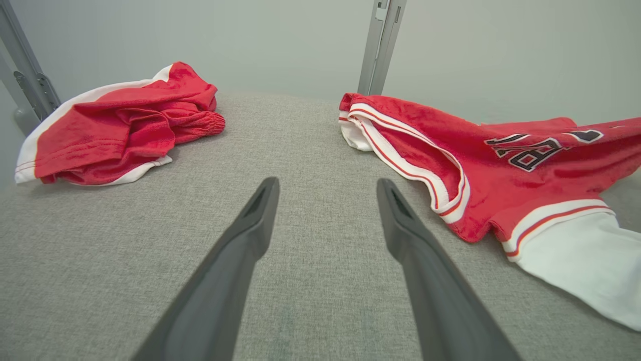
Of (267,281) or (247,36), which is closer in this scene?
(267,281)

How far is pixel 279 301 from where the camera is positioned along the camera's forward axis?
156mm

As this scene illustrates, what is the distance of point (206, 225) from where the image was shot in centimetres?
19.1

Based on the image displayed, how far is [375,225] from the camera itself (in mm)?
206

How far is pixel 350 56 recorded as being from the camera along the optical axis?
0.657m

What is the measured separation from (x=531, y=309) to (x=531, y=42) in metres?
0.747

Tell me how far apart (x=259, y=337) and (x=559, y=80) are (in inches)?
38.14

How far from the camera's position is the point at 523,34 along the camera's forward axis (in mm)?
602

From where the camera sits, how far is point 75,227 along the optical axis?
0.180m

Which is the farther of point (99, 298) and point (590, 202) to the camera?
point (590, 202)

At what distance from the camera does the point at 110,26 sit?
623 mm

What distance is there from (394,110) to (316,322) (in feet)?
0.768

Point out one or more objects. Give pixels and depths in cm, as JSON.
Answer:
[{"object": "jersey", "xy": [501, 170], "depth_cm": 26.2}]

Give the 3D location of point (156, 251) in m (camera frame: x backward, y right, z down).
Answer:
(-0.171, -0.117, 0.057)

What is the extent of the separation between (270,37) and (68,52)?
0.602m

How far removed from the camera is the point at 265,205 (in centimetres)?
8.7

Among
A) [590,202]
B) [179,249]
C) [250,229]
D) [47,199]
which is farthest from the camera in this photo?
[590,202]

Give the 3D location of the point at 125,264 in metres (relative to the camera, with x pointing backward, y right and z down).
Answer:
(-0.163, -0.134, 0.063)
